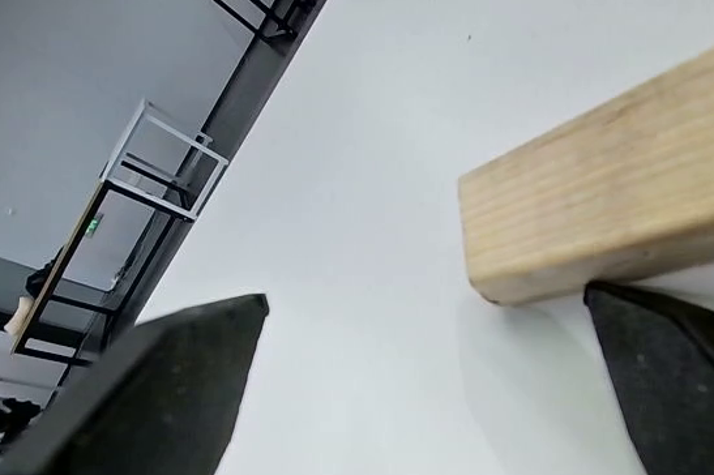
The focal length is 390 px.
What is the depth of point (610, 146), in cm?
8.9
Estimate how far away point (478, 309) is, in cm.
12.6
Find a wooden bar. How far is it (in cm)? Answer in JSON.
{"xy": [679, 174], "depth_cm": 7.8}
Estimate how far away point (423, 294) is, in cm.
14.5
